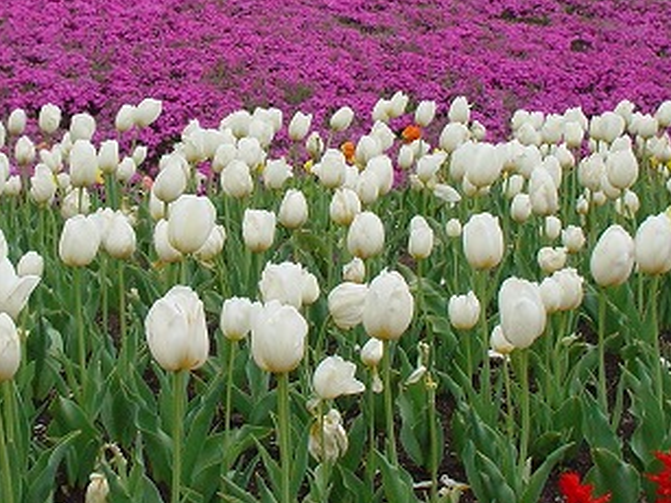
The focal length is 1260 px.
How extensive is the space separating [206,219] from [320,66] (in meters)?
7.67

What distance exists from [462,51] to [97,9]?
3398 millimetres

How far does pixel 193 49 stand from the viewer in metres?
10.7

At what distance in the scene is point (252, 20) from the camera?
11595mm

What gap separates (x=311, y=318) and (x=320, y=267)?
3.09 feet

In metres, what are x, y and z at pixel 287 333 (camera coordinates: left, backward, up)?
(0.09, -2.38, -0.15)

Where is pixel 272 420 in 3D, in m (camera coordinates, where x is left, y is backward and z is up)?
(0.17, -3.37, -0.45)

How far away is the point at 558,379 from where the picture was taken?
345 centimetres

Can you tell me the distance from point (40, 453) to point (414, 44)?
8.69 m

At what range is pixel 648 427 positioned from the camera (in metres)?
3.20

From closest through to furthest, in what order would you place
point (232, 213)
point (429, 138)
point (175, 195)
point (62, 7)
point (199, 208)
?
1. point (199, 208)
2. point (175, 195)
3. point (232, 213)
4. point (429, 138)
5. point (62, 7)

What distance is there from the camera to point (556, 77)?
1072cm

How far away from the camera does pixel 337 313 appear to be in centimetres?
277

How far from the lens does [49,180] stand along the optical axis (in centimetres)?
415

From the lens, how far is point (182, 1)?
12022 mm

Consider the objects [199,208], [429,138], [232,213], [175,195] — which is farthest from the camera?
[429,138]

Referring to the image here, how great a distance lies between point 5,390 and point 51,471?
0.21 metres

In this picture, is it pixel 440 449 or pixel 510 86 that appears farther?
pixel 510 86

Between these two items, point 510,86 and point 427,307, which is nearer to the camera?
point 427,307

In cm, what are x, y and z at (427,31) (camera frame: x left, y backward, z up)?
(-87, -1188, 208)

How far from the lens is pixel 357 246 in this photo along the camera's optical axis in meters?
3.20

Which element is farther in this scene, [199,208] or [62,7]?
[62,7]

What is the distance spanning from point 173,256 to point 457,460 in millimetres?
993
